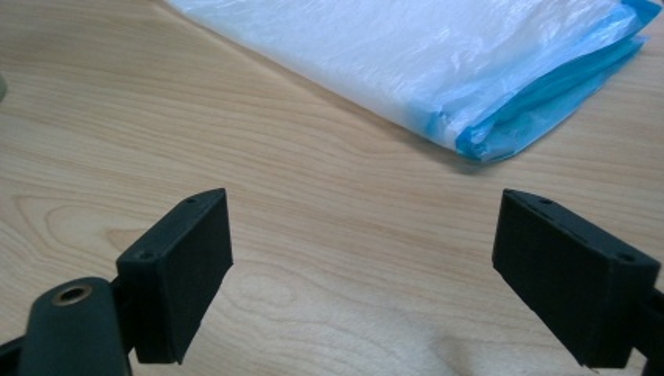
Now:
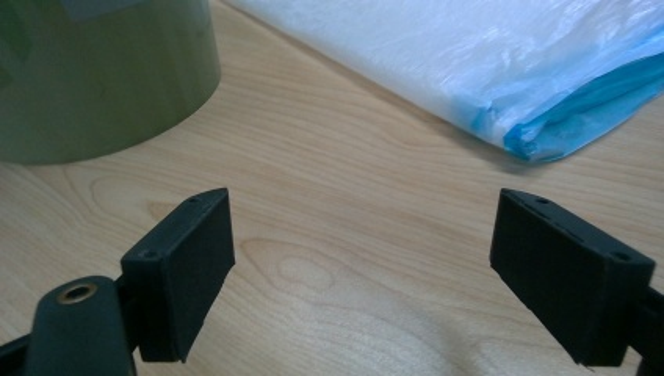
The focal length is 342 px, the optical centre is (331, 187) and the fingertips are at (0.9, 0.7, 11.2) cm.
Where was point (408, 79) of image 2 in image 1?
[364, 87]
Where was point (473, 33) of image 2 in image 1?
[426, 35]
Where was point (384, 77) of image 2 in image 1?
[341, 87]
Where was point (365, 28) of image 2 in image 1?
[322, 37]
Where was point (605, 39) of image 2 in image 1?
[547, 38]
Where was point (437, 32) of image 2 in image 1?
[391, 36]
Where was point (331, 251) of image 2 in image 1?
[292, 265]
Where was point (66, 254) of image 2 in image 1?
[19, 292]
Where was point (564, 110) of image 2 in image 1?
[513, 109]
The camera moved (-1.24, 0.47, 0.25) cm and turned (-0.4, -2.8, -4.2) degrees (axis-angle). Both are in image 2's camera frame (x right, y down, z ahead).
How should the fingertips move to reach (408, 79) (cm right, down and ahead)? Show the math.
Match in image 1: (364, 87)
Lens distortion: small
Corrected for the turn = (364, 87) rotated by (0.4, 2.8, 4.2) degrees = (388, 87)
Disparity in x = 388 − 408 = -20 px
Pixels from centre = 388 − 331 = 57 px
Depth = (focal length × move right − pixels from centre × move ahead) ÷ disparity = (342 × (-1.24) − 57 × 0.25) ÷ (-20) = (-424.08 − 14.25) ÷ (-20) = -438.33 ÷ (-20) = 21.9 cm
Right of the camera = (x − centre x) × depth ÷ focal length = (408 − 331) × 21.9 ÷ 342 = 4.9 cm
Down from the camera = (y − centre y) × depth ÷ focal length = (79 − 187) × 21.9 ÷ 342 = -6.9 cm
From the fingertips = (right, down, depth) − fingertips = (4.9, -6.9, 21.9) − (0.9, 0.7, 11.2) = (4.0, -7.6, 10.7) cm
Between the fingers? no
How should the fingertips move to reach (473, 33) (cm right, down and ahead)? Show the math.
Match in image 1: (426, 35)
Lens distortion: small, but the point shifts too little to triangulate reliably
Estimated depth ≈ 24.5 cm
Right of the camera = (x − centre x) × depth ÷ focal length = (473 − 331) × 24.5 ÷ 342 = 10.2 cm
Down from the camera = (y − centre y) × depth ÷ focal length = (33 − 187) × 24.5 ÷ 342 = -11.0 cm
From the fingertips = (right, down, depth) − fingertips = (10.2, -11.0, 24.5) − (0.9, 0.7, 11.2) = (9.3, -11.7, 13.3) cm
Between the fingers? no
